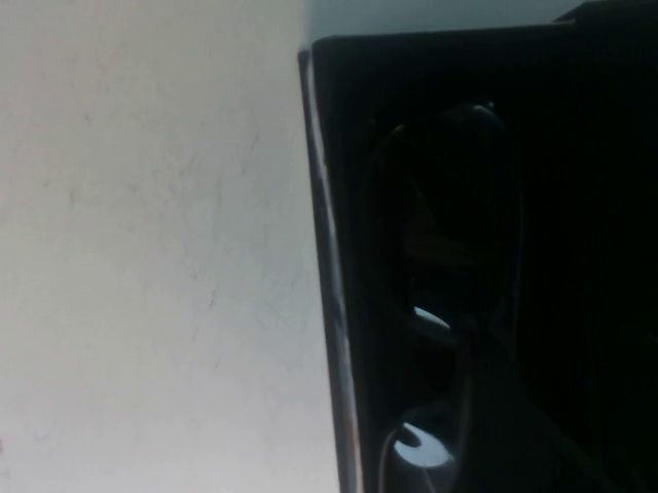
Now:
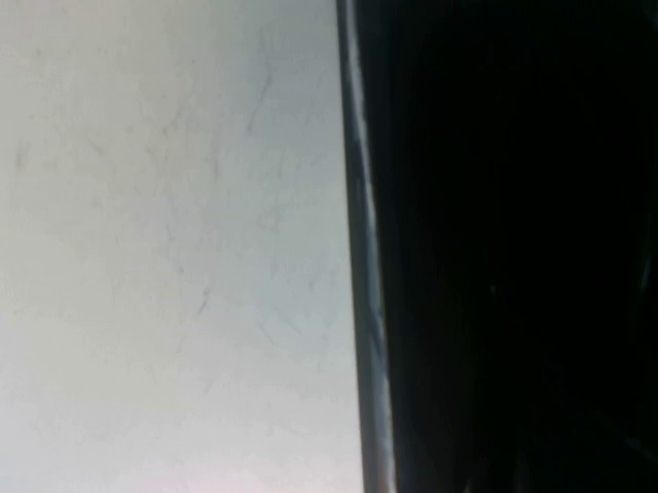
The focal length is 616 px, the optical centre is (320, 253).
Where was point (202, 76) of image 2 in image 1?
[209, 134]
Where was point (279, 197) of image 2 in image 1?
[266, 220]
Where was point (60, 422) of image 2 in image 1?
[100, 397]
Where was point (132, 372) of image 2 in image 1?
[156, 356]
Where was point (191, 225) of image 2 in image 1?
[201, 242]
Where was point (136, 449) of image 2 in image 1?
[159, 416]
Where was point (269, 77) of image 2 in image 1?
[258, 134]
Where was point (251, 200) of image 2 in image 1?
[246, 223]
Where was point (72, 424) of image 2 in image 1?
[109, 399]
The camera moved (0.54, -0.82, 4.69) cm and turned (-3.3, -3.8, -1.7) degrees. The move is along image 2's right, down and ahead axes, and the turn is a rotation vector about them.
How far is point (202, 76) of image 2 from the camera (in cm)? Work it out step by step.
In image 1: (209, 134)
Lens distortion: small
Corrected for the turn = (209, 134) rotated by (3.3, 3.8, 1.7) degrees = (254, 95)
Shift in x = 254 − 202 = 52 px
Pixels from centre = 254 − 320 = -66 px
Depth = (focal length × move right − pixels from centre × move ahead) / shift = (616 × 0.54 − (-66) × 4.69) / 52 = (332.64 − (-309.54)) / 52 = 642.18 / 52 = 12.3 cm
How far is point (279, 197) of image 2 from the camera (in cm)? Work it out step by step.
In image 1: (266, 220)
Lens distortion: small
Corrected for the turn = (266, 220) rotated by (3.3, 3.8, 1.7) degrees = (308, 183)
Shift in x = 308 − 279 = 29 px
Pixels from centre = 308 − 320 = -12 px
Depth = (focal length × move right − pixels from centre × move ahead) / shift = (616 × 0.54 − (-12) × 4.69) / 29 = (332.64 − (-56.28)) / 29 = 388.92 / 29 = 13.4 cm
